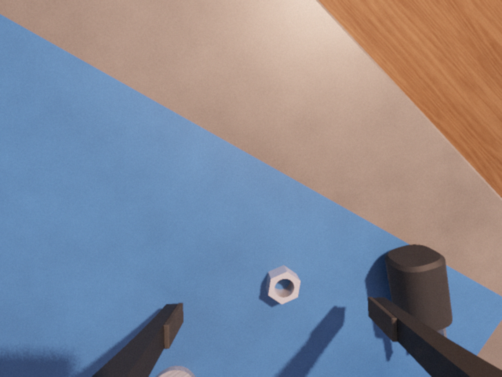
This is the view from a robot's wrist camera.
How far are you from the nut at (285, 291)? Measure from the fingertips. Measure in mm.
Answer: 16 millimeters
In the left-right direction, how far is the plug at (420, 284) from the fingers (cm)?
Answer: right 7.1 centimeters
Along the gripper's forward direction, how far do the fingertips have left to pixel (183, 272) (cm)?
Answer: 0.8 centimeters
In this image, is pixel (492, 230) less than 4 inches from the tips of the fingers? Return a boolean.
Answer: false
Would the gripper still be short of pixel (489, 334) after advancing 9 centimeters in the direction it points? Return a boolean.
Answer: false
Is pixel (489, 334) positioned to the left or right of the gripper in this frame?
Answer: right
